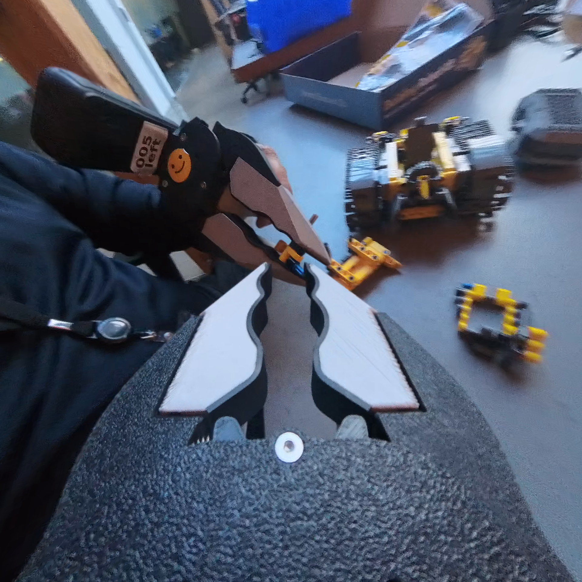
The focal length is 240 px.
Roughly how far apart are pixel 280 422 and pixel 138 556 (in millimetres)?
183

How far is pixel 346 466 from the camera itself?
0.159 ft

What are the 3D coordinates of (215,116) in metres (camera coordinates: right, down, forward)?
(-0.928, -2.141, 2.996)

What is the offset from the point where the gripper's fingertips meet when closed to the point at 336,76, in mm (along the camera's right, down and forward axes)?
(112, -517, 452)

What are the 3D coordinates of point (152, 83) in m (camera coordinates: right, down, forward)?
(-2.128, -3.203, 3.763)

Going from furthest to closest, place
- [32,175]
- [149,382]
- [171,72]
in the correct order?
[171,72] → [32,175] → [149,382]

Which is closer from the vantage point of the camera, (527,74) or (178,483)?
(178,483)

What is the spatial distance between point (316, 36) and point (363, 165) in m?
0.616

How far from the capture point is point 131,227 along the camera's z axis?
377mm

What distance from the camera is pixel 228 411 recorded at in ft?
0.214

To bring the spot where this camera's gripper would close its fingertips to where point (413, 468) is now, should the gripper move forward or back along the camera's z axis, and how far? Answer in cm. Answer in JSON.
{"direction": "back", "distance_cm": 10.4}

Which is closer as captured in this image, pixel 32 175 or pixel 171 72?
pixel 32 175

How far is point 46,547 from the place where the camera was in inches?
1.64

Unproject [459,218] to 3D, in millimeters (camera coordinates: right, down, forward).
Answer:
(184, -80, 267)

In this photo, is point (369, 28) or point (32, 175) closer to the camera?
point (32, 175)

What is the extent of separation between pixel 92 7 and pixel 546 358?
198.50 inches

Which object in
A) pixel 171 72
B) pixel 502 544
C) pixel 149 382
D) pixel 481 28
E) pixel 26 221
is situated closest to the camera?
pixel 502 544

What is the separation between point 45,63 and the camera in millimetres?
631

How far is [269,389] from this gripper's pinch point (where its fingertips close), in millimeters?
129

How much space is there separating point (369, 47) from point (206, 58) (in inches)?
231.06

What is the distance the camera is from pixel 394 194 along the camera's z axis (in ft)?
0.813

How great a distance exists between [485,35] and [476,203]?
0.367m

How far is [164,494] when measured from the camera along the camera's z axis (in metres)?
0.045

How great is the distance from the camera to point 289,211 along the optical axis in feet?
0.553

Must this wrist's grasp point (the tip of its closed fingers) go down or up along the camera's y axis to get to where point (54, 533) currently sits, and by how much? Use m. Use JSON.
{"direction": "down", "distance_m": 0.057}

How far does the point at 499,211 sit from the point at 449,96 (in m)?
0.283

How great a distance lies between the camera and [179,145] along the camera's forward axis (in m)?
0.193
